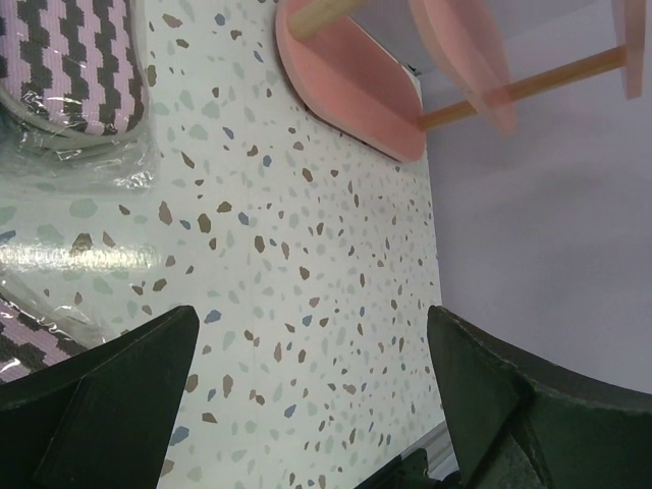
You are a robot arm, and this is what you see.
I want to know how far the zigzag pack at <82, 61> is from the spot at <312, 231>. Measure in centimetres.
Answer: Around 30.5 cm, point to point.
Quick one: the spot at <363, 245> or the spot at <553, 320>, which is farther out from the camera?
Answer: The spot at <553, 320>, I'd say.
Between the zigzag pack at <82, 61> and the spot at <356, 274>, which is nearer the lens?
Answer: The zigzag pack at <82, 61>, it seems.
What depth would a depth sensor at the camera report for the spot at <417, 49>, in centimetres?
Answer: Close to 81.7 cm.
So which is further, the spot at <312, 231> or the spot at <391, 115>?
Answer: The spot at <391, 115> is deeper.
